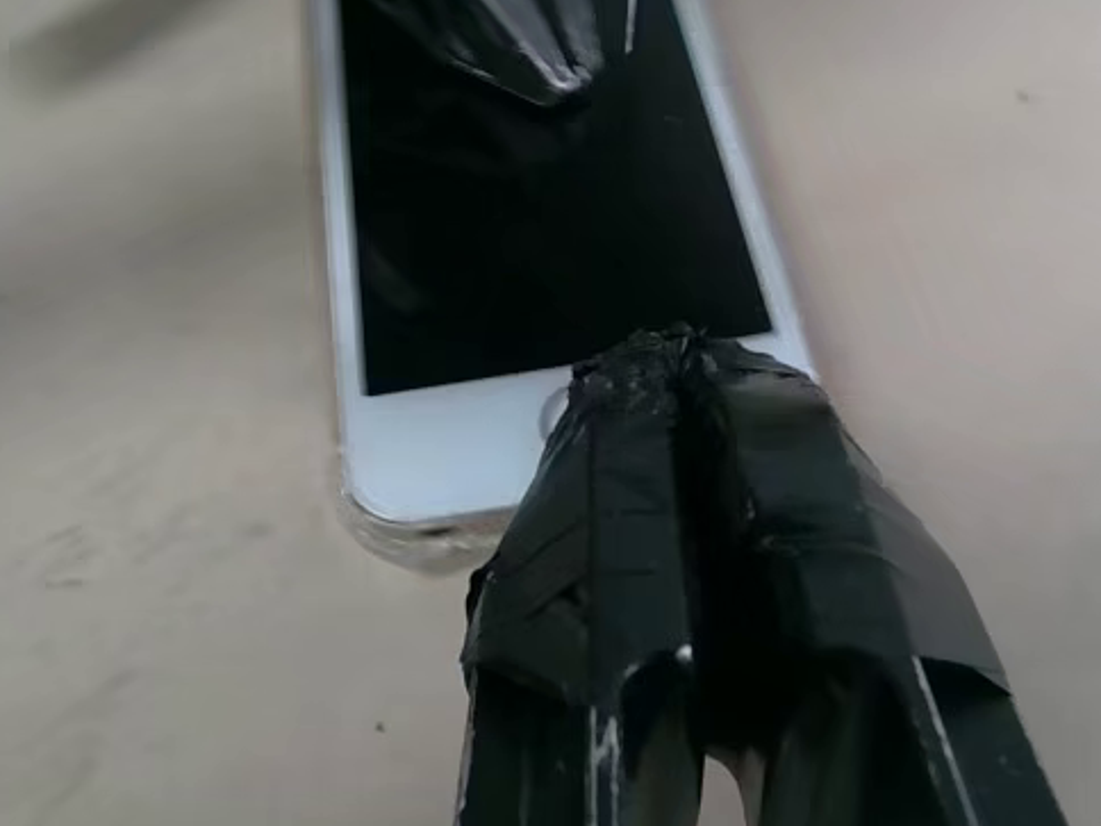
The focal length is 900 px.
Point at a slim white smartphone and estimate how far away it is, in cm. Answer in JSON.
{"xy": [437, 306], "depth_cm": 11.1}
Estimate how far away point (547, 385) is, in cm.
10.7
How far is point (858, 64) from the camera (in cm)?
12.6
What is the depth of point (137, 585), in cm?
10.2
